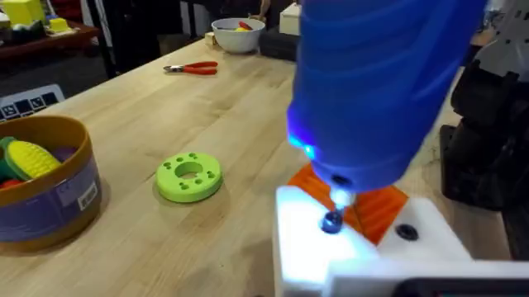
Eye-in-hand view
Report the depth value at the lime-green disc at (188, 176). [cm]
The camera is 42.7 centimetres from the lime-green disc at (188, 176).
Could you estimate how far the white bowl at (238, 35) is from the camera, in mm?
The camera is 809 millimetres from the white bowl at (238, 35).
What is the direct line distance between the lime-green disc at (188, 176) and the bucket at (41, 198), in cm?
I get 17.6 centimetres.
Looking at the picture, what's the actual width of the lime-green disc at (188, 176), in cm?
Approximately 8.8 centimetres.
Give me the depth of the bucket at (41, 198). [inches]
Its depth is about 11.4 inches.
